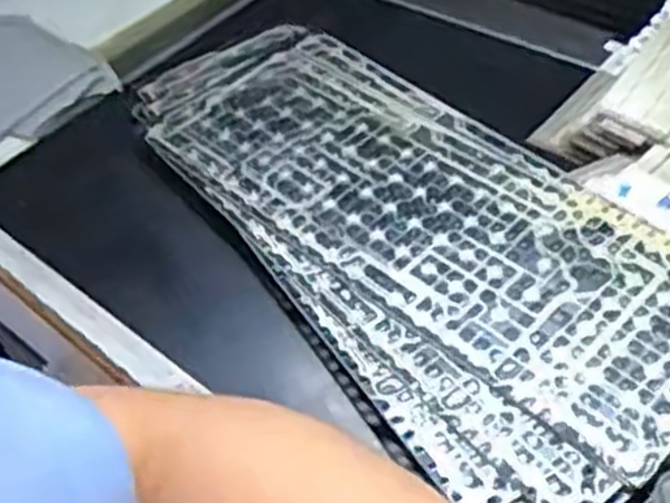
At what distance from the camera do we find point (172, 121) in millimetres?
592

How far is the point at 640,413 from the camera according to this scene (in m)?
0.400

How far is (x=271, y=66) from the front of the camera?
61.2cm

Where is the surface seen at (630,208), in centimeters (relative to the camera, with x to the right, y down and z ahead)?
(15.5, -2.3, 47.7)

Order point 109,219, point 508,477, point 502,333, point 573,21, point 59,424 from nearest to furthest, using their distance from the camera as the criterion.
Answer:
point 59,424
point 508,477
point 502,333
point 109,219
point 573,21

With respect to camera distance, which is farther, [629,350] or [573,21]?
[573,21]

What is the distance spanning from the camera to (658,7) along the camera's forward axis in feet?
1.898

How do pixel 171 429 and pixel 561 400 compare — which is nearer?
pixel 171 429

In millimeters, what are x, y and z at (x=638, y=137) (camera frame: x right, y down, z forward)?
(171, -65, 514)

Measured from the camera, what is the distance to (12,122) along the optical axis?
61.2cm

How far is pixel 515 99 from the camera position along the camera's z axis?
790mm

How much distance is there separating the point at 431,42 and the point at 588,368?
1.249 ft

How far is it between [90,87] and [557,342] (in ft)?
1.227

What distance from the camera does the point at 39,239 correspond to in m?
0.569

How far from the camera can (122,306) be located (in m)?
0.532

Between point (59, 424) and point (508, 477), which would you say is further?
point (508, 477)

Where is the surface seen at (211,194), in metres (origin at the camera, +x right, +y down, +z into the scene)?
(-0.071, -0.033, 0.543)

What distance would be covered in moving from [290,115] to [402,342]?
7.60 inches

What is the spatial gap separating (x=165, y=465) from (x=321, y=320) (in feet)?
0.532

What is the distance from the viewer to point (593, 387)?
41.4cm

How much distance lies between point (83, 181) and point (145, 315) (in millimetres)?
114

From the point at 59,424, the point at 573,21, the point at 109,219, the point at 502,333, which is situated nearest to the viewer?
the point at 59,424

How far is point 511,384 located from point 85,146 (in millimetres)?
328
